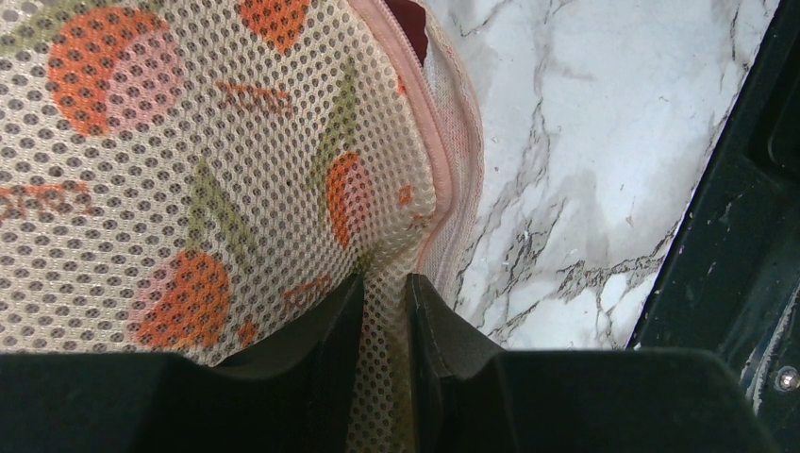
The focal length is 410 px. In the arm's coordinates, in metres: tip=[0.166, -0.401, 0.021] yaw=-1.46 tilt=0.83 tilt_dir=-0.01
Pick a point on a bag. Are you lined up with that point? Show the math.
Bag: pixel (242, 145)
Going straight down, the gripper lands at: (383, 282)
Gap right in the picture ≈ -0.040 m
Gap up in the picture ≈ 0.044 m
Picture right, in the arm's axes = (cos(yaw), sin(yaw)) = (cos(-1.46), sin(-1.46)) = (0.111, -0.994)
Picture up, in the arm's axes = (-sin(yaw), cos(yaw)) = (0.994, 0.111)
Move = gap right × picture right + gap up × picture up = -0.040 × (0.111, -0.994) + 0.044 × (0.994, 0.111) = (0.039, 0.045) m
New position = tip + move = (0.166, -0.401) + (0.039, 0.045) = (0.205, -0.356) m
Distance to move = √(0.039² + 0.045²) = 0.060 m
Lined up (within 0.02 m)? 0.060 ≥ 0.02, so no
